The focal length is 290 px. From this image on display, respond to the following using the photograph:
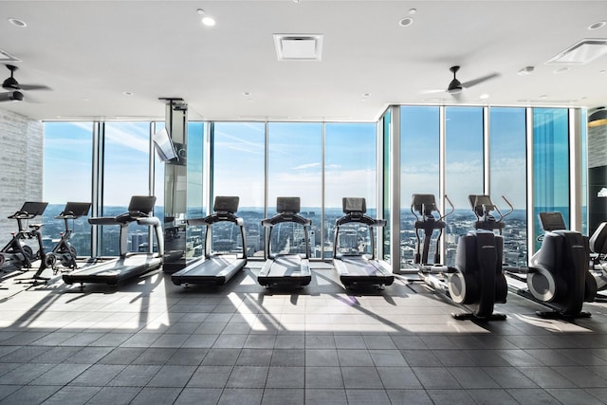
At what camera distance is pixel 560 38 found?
3715 millimetres

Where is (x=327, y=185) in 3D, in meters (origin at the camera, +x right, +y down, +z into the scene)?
(0.63, -0.45, 7.67)

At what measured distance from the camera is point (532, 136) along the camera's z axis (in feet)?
22.0

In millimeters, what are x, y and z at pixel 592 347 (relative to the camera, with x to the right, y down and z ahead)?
(2995, 1505, 3035)

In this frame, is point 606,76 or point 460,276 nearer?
point 460,276

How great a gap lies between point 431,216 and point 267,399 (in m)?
4.65

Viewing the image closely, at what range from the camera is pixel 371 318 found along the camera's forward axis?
3805 millimetres

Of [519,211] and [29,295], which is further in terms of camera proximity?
[519,211]

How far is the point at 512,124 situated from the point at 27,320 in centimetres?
944

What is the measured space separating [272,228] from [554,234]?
5.02 metres

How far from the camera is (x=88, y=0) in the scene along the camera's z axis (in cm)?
306

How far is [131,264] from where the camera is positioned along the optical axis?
5.97 meters

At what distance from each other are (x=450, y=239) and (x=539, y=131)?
327cm

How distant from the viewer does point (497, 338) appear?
3.24 m

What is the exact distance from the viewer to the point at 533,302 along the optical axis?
4426mm

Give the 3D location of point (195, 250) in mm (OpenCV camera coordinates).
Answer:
(-2628, 1181, 7145)

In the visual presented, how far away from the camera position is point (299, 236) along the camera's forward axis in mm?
7672

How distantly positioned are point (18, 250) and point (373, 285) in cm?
683

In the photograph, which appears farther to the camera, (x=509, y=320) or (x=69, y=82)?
(x=69, y=82)

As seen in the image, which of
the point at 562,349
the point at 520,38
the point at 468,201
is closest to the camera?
the point at 562,349

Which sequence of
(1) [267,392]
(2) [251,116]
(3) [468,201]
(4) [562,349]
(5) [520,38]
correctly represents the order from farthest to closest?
(2) [251,116] > (3) [468,201] > (5) [520,38] > (4) [562,349] > (1) [267,392]

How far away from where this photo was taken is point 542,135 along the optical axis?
6707 mm

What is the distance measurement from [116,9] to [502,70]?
5.40m
